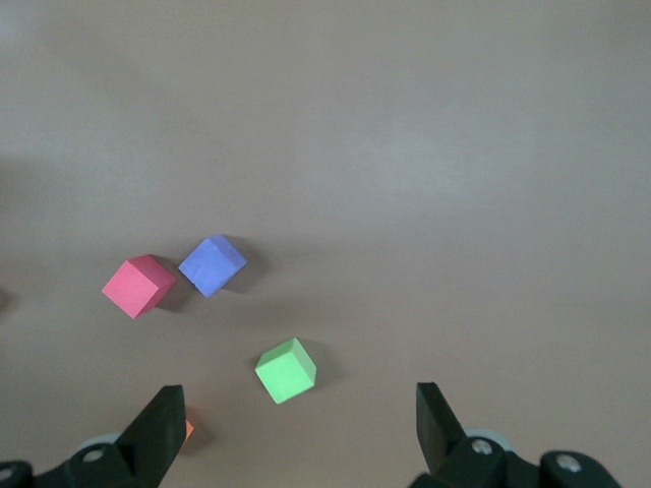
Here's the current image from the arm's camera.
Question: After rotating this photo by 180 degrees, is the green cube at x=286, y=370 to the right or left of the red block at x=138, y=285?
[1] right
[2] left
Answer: [2]

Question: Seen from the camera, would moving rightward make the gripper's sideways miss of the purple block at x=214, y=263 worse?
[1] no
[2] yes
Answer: [2]

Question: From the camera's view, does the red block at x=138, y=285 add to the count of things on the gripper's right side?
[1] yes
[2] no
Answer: [2]

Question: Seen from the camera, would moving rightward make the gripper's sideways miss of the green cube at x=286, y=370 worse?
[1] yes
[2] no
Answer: [1]

